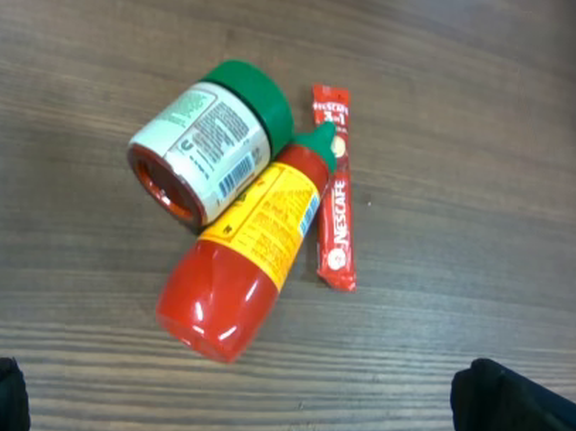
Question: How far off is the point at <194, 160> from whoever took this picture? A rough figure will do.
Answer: It's roughly 0.24 m from the lens.

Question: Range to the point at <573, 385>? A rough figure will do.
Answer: 0.42 m.

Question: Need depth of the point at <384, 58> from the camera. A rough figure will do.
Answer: 0.40 m from the camera.

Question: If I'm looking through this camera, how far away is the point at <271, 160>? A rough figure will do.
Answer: Around 0.28 m.

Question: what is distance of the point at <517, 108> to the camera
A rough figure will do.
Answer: Around 0.45 m.

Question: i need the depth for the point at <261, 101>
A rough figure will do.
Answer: Its depth is about 0.26 m.

